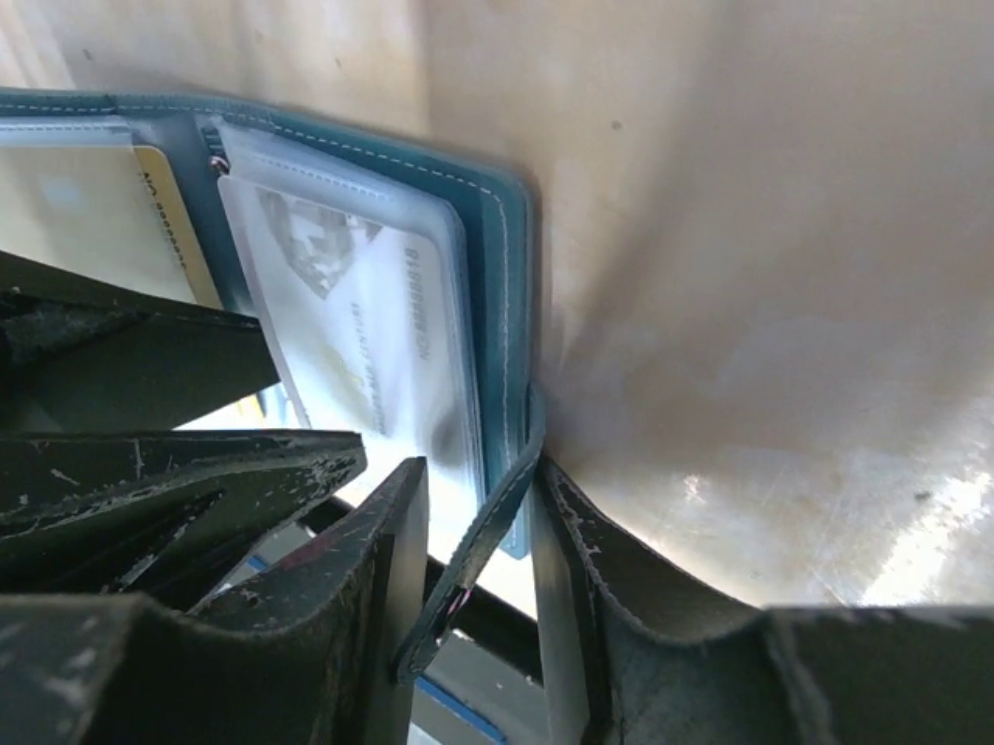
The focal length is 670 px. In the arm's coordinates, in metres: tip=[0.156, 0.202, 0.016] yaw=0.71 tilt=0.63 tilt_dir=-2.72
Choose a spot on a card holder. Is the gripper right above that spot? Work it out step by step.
Card holder: at (170, 117)
Going straight down, the gripper lands at: (479, 469)
Error right in the picture ≈ -0.075 m
Error up in the picture ≈ 0.063 m
Picture right, in the arm's axes = (cos(yaw), sin(yaw)) = (cos(0.71), sin(0.71)) = (0.758, 0.652)
Picture up, in the arm's axes = (-sin(yaw), cos(yaw)) = (-0.652, 0.758)
Move = error right × picture right + error up × picture up = -0.075 × (0.758, 0.652) + 0.063 × (-0.652, 0.758) = (-0.098, -0.001) m
Target = tip + move = (0.156, 0.202) + (-0.098, -0.001) = (0.058, 0.201) m
Distance to move = √((-0.098)² + (-0.001)²) = 0.098 m
Lined up (within 0.02 m)? 0.098 ≥ 0.02, so no
